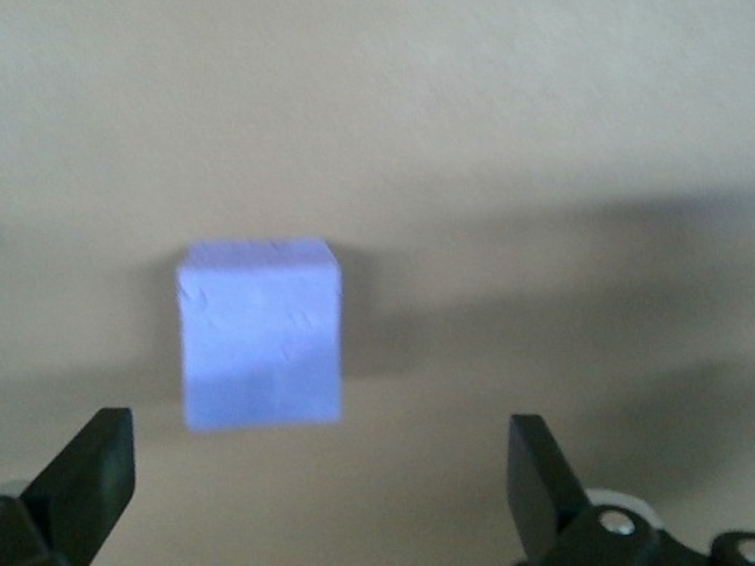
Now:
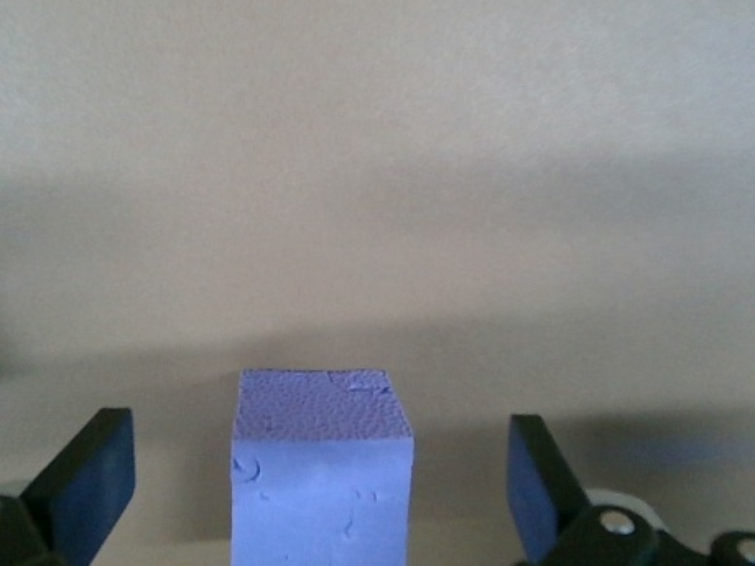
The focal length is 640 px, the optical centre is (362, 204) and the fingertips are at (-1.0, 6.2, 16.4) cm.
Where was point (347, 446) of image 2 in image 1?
[283, 279]
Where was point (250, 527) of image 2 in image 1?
[201, 351]
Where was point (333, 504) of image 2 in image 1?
[272, 329]
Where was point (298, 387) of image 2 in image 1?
[243, 250]
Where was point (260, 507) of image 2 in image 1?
[209, 333]
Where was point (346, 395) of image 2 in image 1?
[284, 250]
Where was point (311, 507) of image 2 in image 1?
[253, 332]
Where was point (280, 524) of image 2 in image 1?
[227, 348]
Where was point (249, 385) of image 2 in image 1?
[199, 250]
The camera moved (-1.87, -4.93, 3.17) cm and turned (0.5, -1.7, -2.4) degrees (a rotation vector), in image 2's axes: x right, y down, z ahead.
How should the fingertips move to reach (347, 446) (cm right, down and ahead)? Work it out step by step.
In image 1: (283, 279)
Lens distortion: small
With the camera's turn undone = (283, 279) rotated by (-0.5, 1.7, 2.4) degrees = (299, 281)
Disparity in y = 281 − 446 = -165 px
Pixels from centre = 281 − 204 = 77 px
Depth = (focal length × move down − pixels from centre × move ahead) / disparity = (640 × (-4.93) − 77 × 3.17) / (-165) = (-3155.2 − 244.09) / (-165) = -3399.29 / (-165) = 20.6 cm
Right of the camera = (x − centre x) × depth / focal length = (347 − 362) × 20.6 / 640 = -0.5 cm
Down from the camera = (y − centre y) × depth / focal length = (446 − 204) × 20.6 / 640 = 7.8 cm
From the fingertips = (right, down, depth) − fingertips = (-0.5, 7.8, 20.6) − (-1.0, 6.2, 16.4) = (0.5, 1.6, 4.2) cm
Between the fingers? no
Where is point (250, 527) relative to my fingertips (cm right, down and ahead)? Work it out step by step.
In image 1: (201, 351)
Lens distortion: small
With the camera's turn undone = (201, 351) rotated by (-0.5, 1.7, 2.4) degrees = (215, 349)
Disparity in y = 349 − 527 = -178 px
Pixels from centre = 349 − 204 = 145 px
Depth = (focal length × move down − pixels from centre × move ahead) / disparity = (640 × (-4.93) − 145 × 3.17) / (-178) = (-3155.2 − 459.65) / (-178) = -3614.85 / (-178) = 20.3 cm
Right of the camera = (x − centre x) × depth / focal length = (250 − 362) × 20.3 / 640 = -3.6 cm
Down from the camera = (y − centre y) × depth / focal length = (527 − 204) × 20.3 / 640 = 10.2 cm
From the fingertips = (right, down, depth) − fingertips = (-3.6, 10.2, 20.3) − (-1.0, 6.2, 16.4) = (-2.6, 4.0, 3.9) cm
Between the fingers? no
